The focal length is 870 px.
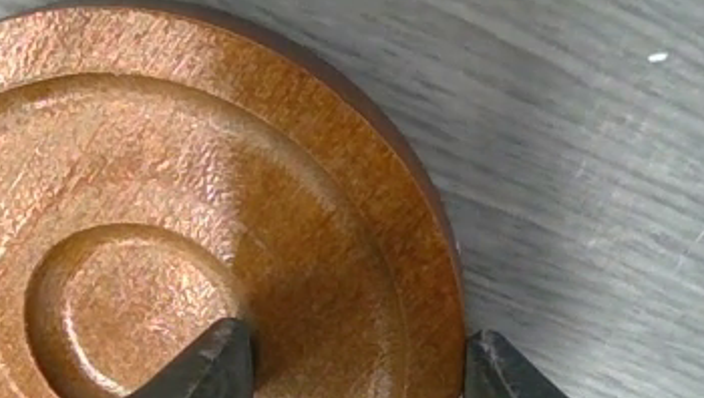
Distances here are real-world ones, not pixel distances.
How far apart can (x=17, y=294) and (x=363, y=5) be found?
2.90 inches

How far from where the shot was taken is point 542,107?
0.450 feet

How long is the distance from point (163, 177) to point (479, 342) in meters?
0.055

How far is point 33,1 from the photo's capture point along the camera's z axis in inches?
5.49

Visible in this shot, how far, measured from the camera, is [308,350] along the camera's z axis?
0.143 meters

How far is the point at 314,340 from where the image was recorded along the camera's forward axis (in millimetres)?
142

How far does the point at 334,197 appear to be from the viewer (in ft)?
0.444

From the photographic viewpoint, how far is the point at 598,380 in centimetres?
15.2

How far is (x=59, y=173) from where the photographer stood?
138 mm

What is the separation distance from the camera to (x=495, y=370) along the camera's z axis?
11.8cm

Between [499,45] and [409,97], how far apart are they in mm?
16

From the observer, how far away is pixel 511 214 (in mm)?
143

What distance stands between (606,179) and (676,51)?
0.074 feet

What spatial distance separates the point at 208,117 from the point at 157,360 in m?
0.044

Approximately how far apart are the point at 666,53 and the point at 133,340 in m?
0.098

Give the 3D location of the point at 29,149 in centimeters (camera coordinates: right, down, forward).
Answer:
(-5.0, -0.8, 13.7)

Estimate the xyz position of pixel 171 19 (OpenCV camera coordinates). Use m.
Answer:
(-0.026, -0.026, 0.128)

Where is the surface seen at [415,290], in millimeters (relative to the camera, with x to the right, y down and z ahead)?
(10, 15, 138)
